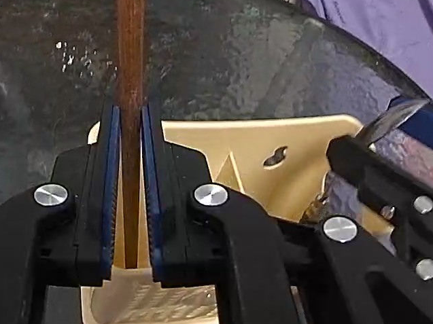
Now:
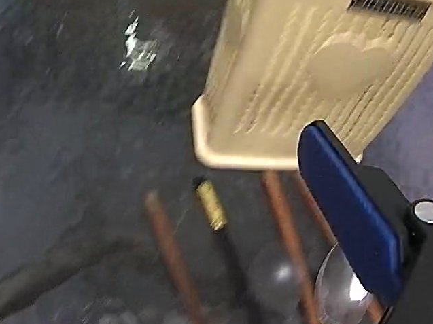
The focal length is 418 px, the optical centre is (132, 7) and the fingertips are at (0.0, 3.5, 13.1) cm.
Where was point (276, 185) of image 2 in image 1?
out of view
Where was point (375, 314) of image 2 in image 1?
out of view
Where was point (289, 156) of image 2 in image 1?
[184, 321]
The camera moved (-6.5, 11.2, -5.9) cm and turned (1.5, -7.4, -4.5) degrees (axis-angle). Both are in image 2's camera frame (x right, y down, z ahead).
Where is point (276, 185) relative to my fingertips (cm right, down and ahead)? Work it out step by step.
Same point in image 1: out of view, so can't triangulate
Depth ~ 25.0 cm
Right of the camera ~ 9.6 cm
Down from the camera ~ 11.9 cm
From the fingertips = (right, down, depth) - fingertips = (9.6, 11.9, 25.0) - (0.0, 3.5, 13.1) = (9.6, 8.4, 11.9) cm
Is that point where the fingertips would close? no
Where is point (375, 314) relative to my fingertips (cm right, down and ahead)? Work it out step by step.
Same point in image 1: out of view, so can't triangulate
Depth ~ 16.6 cm
Right of the camera ~ 14.6 cm
Down from the camera ~ 18.4 cm
From the fingertips = (right, down, depth) - fingertips = (14.6, 18.4, 16.6) - (0.0, 3.5, 13.1) = (14.6, 14.9, 3.5) cm
Is that point where the fingertips would close? no
